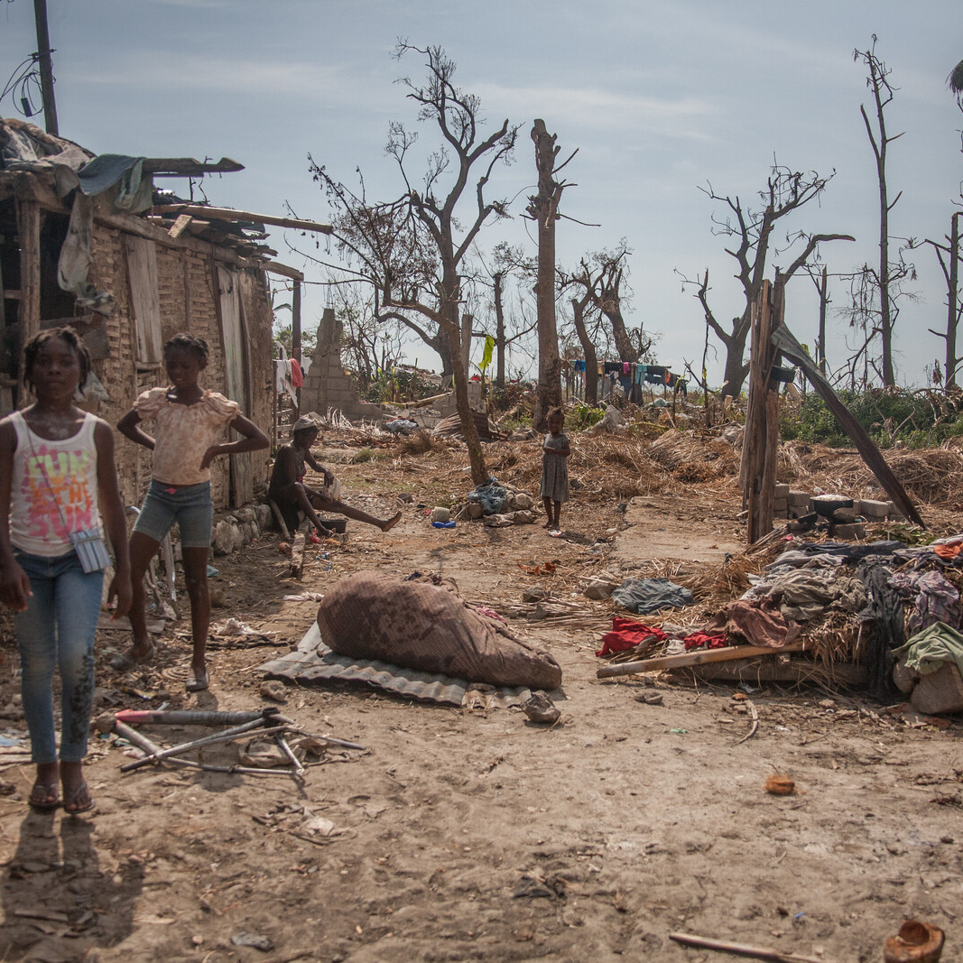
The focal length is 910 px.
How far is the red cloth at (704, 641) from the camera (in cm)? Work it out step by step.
Opposite edges: (682, 642), (727, 637)
Real size ≈ 28.0 cm
Apparent size = √((727 - 682)² + (642 - 637)²) = 45 px
Depth = focal length · real size / apparent size = 910 · 28.0 / 45 = 566.2 cm
